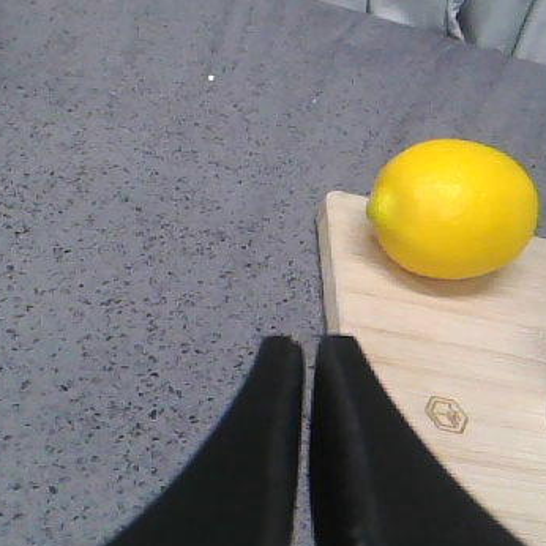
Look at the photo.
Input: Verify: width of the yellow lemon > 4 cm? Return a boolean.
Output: true
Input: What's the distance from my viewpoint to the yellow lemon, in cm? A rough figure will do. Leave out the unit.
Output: 34
